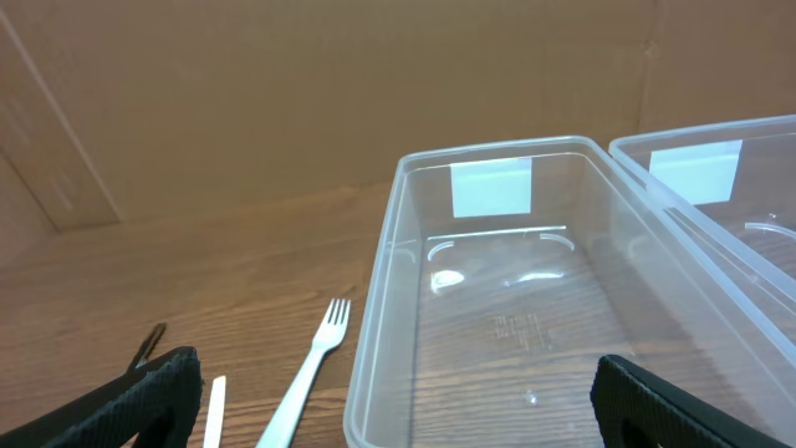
| end effector tip to the slim dark handle seen at [151, 342] distance | 36.9 centimeters |
